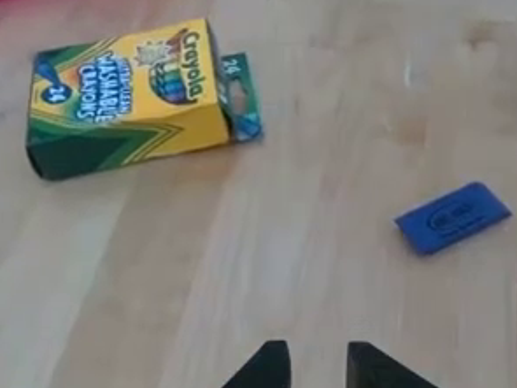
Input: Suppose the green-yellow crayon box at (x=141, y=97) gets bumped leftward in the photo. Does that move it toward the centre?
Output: no
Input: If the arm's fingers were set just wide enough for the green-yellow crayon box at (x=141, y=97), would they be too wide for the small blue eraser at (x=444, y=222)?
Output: yes
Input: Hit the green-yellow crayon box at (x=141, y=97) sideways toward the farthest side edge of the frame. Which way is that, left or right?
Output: right
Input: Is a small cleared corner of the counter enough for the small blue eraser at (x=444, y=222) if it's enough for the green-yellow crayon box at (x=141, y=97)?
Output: yes
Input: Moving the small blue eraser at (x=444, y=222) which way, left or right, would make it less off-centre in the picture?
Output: left
